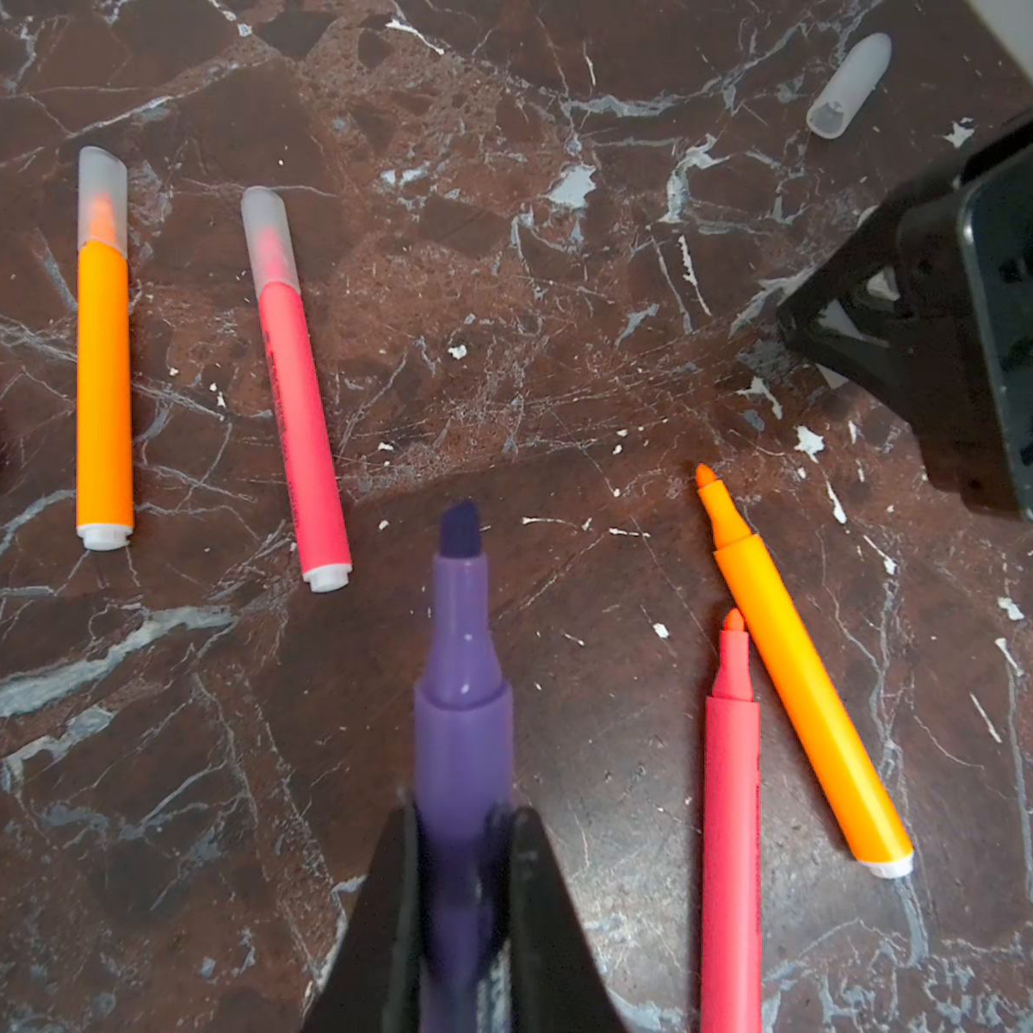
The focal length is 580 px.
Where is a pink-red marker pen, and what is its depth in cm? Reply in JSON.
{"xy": [312, 489], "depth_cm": 18.5}
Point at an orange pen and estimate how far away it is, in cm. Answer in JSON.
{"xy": [824, 726], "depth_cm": 17.3}
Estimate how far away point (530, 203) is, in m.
0.221
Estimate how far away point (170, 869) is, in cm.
17.4
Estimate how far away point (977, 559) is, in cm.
19.6
